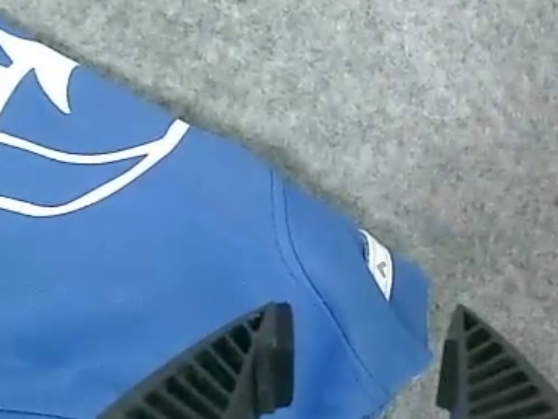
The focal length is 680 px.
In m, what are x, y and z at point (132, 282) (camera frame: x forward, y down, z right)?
(0.216, 0.023, -0.045)

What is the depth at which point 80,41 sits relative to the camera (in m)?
0.238

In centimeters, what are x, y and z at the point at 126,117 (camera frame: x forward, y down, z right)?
(23.4, -3.1, -5.1)

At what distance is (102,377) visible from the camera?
214 mm

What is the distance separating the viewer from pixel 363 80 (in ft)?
0.818

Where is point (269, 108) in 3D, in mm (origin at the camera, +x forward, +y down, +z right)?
(244, -36, -3)

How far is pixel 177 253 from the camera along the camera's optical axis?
0.218 meters

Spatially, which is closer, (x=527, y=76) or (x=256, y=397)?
(x=256, y=397)

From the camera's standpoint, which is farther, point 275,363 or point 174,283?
point 174,283

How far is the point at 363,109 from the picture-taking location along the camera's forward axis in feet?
0.815

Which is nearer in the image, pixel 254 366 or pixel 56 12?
pixel 254 366

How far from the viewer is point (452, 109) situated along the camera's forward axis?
253 mm

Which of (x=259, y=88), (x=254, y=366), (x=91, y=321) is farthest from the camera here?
(x=259, y=88)

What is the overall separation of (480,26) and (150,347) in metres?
0.168

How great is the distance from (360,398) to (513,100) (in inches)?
4.97

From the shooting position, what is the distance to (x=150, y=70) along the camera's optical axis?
240mm

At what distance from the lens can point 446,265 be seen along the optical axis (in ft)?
0.814

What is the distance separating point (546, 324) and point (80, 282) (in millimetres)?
168

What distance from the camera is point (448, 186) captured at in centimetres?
25.0

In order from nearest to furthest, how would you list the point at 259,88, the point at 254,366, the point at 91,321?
1. the point at 254,366
2. the point at 91,321
3. the point at 259,88

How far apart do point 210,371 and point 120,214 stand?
11.9 cm

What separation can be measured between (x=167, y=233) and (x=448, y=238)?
103 millimetres

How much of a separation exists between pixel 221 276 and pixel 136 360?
3.6cm
